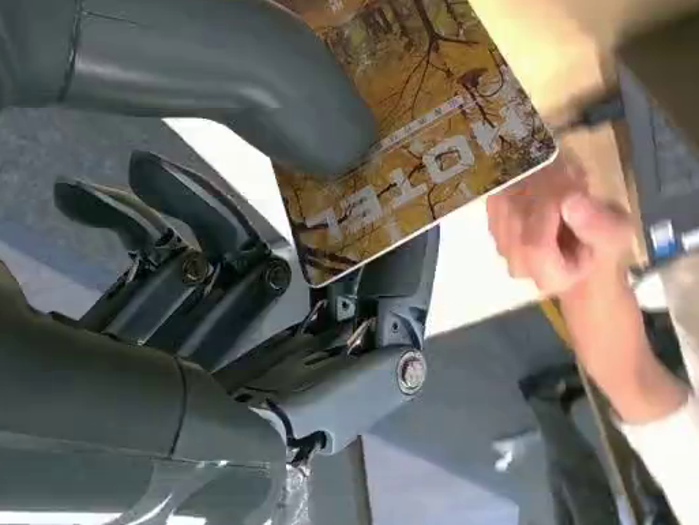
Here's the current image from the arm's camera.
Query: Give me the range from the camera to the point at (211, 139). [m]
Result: 0.368
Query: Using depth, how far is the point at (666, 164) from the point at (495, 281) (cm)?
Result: 18.0
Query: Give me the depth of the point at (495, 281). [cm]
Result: 53.6
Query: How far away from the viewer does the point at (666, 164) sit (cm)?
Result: 41.0
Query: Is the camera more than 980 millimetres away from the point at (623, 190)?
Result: no
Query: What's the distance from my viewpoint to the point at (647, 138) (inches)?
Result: 15.4
